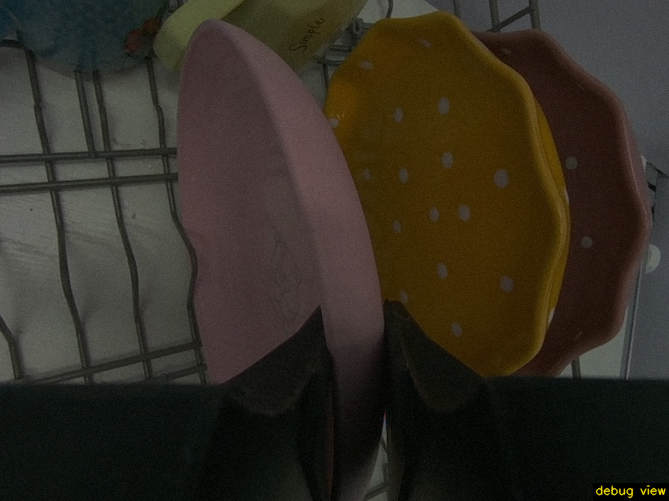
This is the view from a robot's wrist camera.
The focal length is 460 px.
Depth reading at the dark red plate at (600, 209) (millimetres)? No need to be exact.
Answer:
189
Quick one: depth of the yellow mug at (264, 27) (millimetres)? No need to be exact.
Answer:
232
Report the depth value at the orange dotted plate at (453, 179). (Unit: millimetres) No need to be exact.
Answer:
210
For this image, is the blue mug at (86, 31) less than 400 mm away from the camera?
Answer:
yep
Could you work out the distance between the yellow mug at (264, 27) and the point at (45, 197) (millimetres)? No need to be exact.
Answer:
148
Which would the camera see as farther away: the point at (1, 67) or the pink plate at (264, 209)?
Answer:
point at (1, 67)
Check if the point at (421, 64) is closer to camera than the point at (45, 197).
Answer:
yep
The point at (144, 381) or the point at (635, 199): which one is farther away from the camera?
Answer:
point at (144, 381)
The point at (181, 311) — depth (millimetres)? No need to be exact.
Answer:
281
